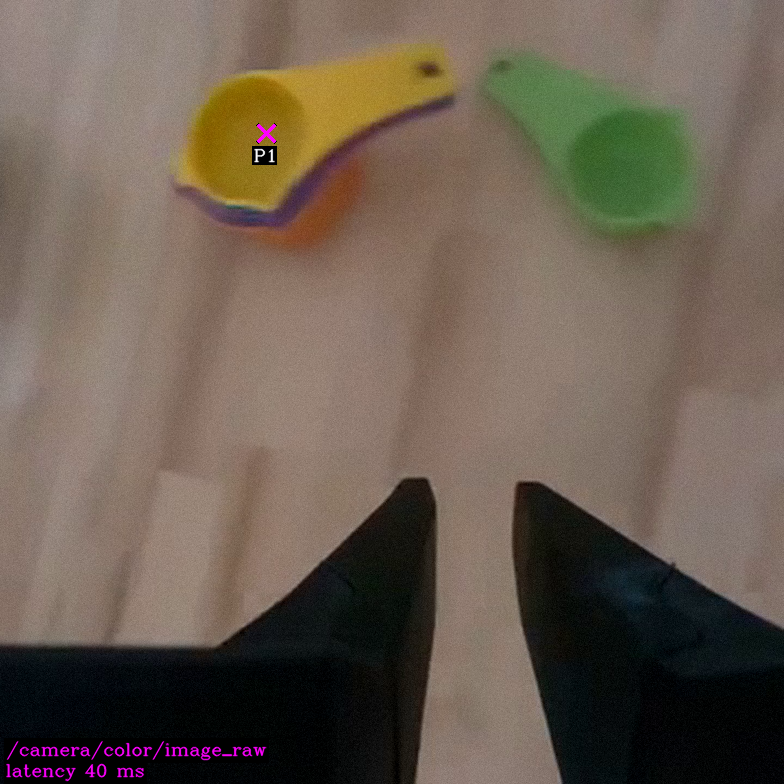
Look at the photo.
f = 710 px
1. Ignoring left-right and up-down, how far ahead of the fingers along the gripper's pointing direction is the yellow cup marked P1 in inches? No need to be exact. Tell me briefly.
Approximately 11in.
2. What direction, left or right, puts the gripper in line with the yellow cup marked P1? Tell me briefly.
Easy: left.
